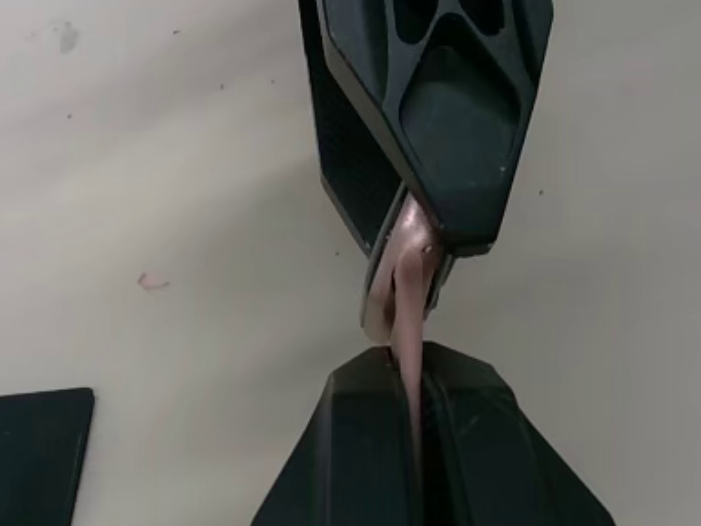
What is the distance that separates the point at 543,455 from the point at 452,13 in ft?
0.16

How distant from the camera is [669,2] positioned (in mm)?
209

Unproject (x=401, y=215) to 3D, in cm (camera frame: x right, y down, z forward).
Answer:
(0.6, -0.6, 8.6)

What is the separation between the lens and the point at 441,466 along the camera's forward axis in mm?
70

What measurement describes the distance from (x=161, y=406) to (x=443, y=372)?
4.95 inches

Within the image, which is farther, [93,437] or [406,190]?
[93,437]

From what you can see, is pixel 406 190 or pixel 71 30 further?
pixel 71 30

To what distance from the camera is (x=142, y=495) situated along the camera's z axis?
179 millimetres

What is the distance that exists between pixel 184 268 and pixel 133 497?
6.7 cm

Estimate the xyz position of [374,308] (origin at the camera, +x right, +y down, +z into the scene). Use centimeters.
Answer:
(0.3, 0.6, 9.6)

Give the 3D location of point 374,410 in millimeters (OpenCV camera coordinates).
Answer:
(2, 16, 75)

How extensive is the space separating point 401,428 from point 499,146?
0.115ft

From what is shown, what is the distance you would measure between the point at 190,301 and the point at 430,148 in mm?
138

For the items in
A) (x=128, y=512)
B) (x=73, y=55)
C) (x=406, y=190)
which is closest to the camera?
(x=406, y=190)

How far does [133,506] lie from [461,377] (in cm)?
12.7

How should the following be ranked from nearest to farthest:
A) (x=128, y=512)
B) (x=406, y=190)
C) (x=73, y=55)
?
1. (x=406, y=190)
2. (x=128, y=512)
3. (x=73, y=55)

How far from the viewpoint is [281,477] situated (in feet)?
0.23

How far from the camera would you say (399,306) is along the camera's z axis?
0.293 feet

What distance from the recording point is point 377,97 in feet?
0.26

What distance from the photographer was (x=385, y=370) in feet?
0.28

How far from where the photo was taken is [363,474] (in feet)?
0.22

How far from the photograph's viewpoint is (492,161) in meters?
0.08
